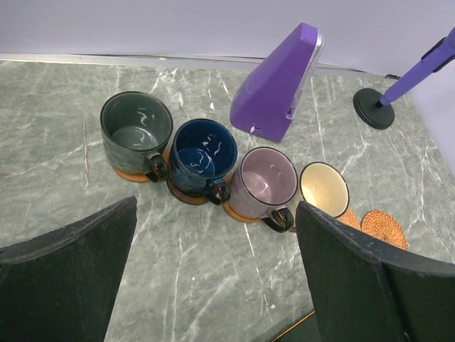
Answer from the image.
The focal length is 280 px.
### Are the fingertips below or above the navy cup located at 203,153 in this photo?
below

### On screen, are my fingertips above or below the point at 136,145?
below

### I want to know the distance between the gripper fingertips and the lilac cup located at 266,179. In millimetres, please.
312

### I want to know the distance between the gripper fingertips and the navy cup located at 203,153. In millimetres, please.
297

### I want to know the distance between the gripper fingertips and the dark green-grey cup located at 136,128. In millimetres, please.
314

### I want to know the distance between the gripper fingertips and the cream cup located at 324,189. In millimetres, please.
345

